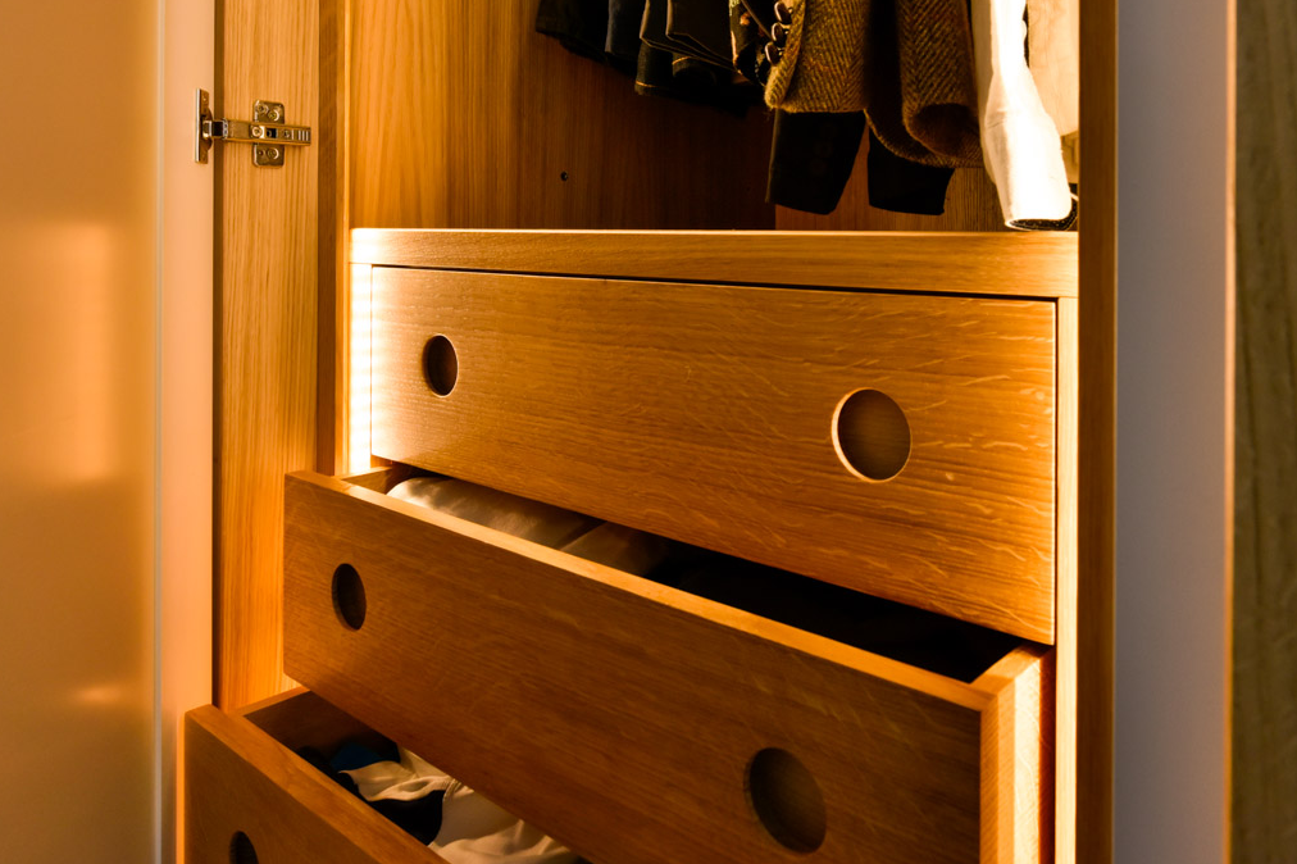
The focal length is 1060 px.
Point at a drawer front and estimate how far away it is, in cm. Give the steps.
Location: (749, 424)
Opposite edges: (374, 350), (1054, 485)
Size in pixels = √((1054 − 374)² + (485 − 350)²) = 693 px
True size ≈ 45.0 cm
Distance = focal length × true size / size in pixels = 1060 × 45.0 / 693 = 68.8 cm
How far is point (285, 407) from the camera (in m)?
1.037
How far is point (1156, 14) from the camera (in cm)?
55.9
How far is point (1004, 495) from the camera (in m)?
0.591
